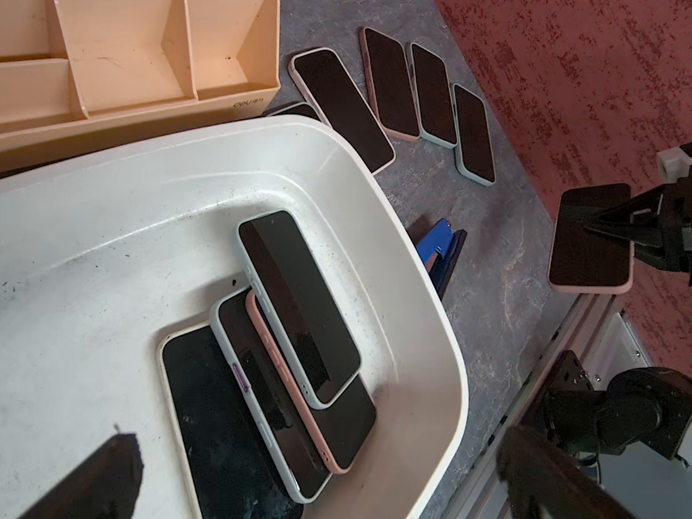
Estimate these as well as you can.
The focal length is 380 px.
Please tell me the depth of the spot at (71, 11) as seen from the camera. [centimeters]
about 22.2 centimetres
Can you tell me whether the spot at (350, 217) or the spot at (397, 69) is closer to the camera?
the spot at (350, 217)
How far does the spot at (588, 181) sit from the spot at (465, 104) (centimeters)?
about 25.6 centimetres
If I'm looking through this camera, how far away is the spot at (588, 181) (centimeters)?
about 65.6 centimetres
